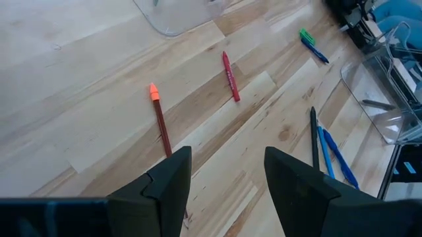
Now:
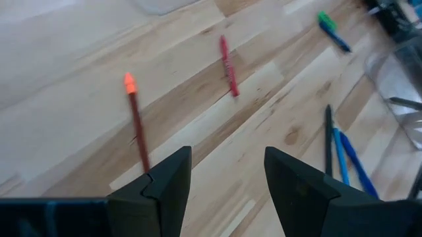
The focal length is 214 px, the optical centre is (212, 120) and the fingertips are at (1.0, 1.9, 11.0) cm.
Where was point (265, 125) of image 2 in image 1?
[262, 125]
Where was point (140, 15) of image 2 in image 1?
[157, 37]
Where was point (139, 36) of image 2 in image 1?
[159, 53]
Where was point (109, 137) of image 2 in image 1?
[140, 135]
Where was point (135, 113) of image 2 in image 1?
[159, 116]
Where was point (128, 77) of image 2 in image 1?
[152, 86]
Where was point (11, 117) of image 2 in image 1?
[63, 122]
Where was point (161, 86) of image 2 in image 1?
[178, 94]
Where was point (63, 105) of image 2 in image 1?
[103, 111]
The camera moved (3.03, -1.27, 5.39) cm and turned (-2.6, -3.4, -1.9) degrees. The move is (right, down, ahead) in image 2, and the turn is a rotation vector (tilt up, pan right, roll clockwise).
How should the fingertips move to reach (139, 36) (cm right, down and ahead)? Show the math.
Match in image 1: (159, 53)
Lens distortion: small
With the camera's turn undone = (159, 53) rotated by (2.6, 3.4, 1.9) degrees = (174, 42)
Parallax in x = 174 - 139 = 35 px
Pixels from centre = 174 - 212 = -38 px
Depth = (focal length × move right - pixels from centre × move ahead) / parallax = (214 × 3.03 - (-38) × 5.39) / 35 = (648.42 - (-204.82)) / 35 = 853.24 / 35 = 24.4 cm
Right of the camera = (x - centre x) × depth / focal length = (139 - 212) × 24.4 / 214 = -8.3 cm
Down from the camera = (y - centre y) × depth / focal length = (36 - 120) × 24.4 / 214 = -9.6 cm
Offset = (right, down, depth) - fingertips = (-8.3, -9.6, 24.4) - (1.0, 1.9, 11.0) = (-9.3, -11.5, 13.4) cm
Between the fingers? no
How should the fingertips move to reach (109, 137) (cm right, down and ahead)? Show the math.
Match in image 1: (140, 135)
Lens distortion: small
With the camera's turn undone = (140, 135) rotated by (2.6, 3.4, 1.9) degrees = (154, 123)
Parallax in x = 154 - 109 = 45 px
Pixels from centre = 154 - 212 = -58 px
Depth = (focal length × move right - pixels from centre × move ahead) / parallax = (214 × 3.03 - (-58) × 5.39) / 45 = (648.42 - (-312.62)) / 45 = 961.04 / 45 = 21.4 cm
Right of the camera = (x - centre x) × depth / focal length = (109 - 212) × 21.4 / 214 = -10.3 cm
Down from the camera = (y - centre y) × depth / focal length = (137 - 120) × 21.4 / 214 = 1.7 cm
Offset = (right, down, depth) - fingertips = (-10.3, 1.7, 21.4) - (1.0, 1.9, 11.0) = (-11.3, -0.2, 10.4) cm
Between the fingers? no
